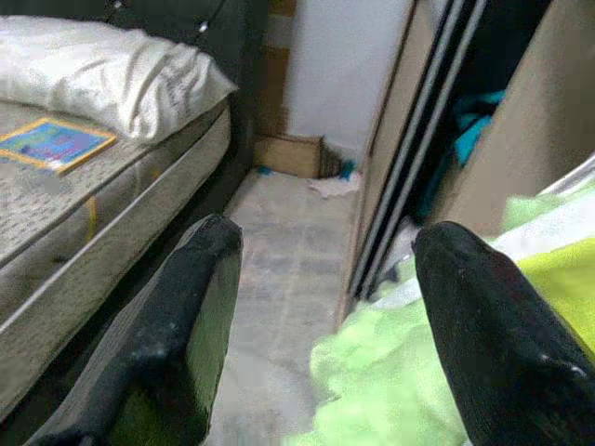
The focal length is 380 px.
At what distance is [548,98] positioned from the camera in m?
0.67

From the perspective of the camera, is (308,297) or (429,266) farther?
(308,297)

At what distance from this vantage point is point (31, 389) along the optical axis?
64.2 cm

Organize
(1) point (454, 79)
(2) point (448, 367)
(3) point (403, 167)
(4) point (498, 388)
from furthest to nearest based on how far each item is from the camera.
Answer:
1. (3) point (403, 167)
2. (1) point (454, 79)
3. (2) point (448, 367)
4. (4) point (498, 388)

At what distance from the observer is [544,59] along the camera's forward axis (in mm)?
637

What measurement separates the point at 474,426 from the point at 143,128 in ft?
2.87

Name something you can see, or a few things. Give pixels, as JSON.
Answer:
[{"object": "pale green garment", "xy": [390, 373]}]

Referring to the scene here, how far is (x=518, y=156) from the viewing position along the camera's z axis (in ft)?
2.41

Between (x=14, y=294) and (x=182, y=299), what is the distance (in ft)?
2.14

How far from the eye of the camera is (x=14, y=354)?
1.893ft

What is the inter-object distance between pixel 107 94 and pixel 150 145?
0.14 metres

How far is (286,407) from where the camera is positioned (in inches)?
34.83

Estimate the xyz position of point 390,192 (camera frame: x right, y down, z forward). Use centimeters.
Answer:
(20.1, -5.8, 83.7)

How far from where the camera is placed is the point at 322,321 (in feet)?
3.54

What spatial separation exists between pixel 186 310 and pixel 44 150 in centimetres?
90.2

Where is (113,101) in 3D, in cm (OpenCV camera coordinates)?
(-40.7, -25.8, 82.8)

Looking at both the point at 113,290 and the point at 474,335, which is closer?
the point at 474,335

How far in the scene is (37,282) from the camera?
0.60m
